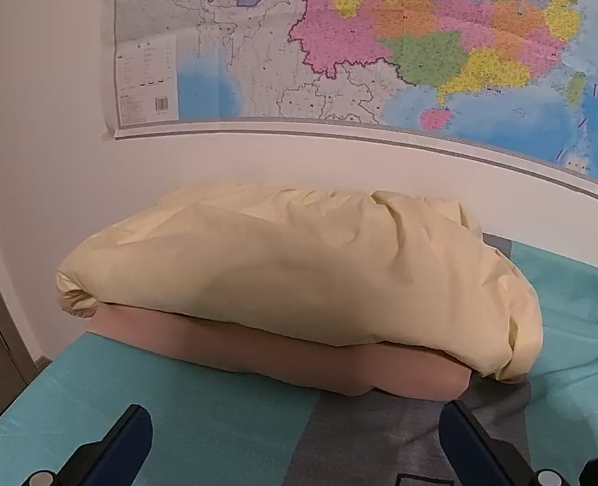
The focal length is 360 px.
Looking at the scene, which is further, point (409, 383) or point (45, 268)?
point (45, 268)

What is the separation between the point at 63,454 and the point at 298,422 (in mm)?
169

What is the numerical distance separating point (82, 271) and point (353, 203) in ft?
0.906

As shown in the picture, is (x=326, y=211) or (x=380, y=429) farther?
(x=326, y=211)

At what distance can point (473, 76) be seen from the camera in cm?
33.3

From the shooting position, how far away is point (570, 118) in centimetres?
30.5

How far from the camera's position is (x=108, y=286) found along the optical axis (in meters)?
0.287

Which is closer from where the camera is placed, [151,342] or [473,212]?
[151,342]

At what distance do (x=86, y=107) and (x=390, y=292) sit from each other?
0.588 metres

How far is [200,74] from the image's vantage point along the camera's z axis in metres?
0.430

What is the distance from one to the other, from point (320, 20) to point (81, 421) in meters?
0.460

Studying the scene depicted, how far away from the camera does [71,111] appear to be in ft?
1.725

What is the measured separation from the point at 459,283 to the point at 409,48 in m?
0.274

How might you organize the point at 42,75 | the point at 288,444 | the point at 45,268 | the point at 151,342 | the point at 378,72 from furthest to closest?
the point at 45,268, the point at 42,75, the point at 378,72, the point at 151,342, the point at 288,444

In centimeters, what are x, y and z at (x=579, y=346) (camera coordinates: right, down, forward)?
(28.5, 8.9, 26.1)

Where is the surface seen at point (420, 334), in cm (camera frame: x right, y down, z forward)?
(7.8, 5.7, 21.2)

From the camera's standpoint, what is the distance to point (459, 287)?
232mm

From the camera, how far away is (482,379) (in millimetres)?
234

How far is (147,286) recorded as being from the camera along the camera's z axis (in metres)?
0.268

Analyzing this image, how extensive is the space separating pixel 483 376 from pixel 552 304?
229 millimetres

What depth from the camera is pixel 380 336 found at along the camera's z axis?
21.8 cm

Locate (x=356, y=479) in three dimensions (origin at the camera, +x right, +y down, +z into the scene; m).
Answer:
(0.035, 0.137, 0.171)

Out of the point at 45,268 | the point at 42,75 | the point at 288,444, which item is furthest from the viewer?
the point at 45,268
